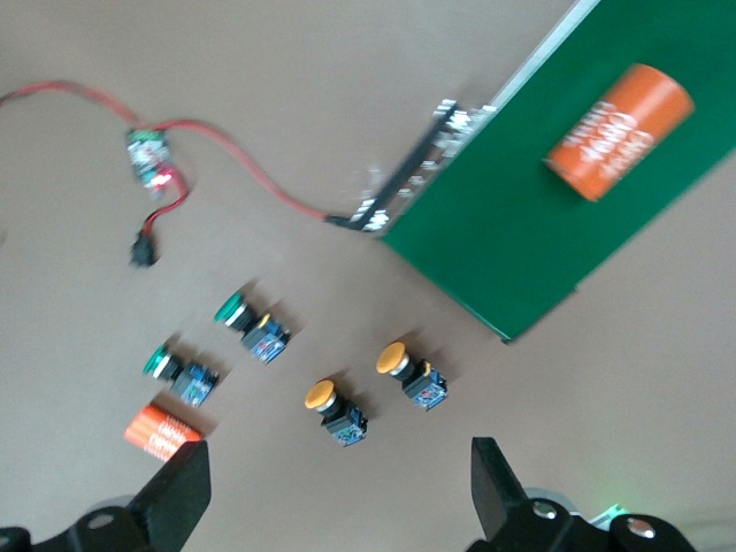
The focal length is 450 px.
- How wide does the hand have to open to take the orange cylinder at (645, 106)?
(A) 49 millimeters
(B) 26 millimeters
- A
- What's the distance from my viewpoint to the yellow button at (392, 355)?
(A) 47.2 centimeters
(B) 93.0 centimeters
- A
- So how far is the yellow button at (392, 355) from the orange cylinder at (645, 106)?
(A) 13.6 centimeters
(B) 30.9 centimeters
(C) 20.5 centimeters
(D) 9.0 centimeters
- B
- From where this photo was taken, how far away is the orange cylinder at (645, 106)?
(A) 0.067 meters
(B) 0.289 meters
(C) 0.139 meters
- B
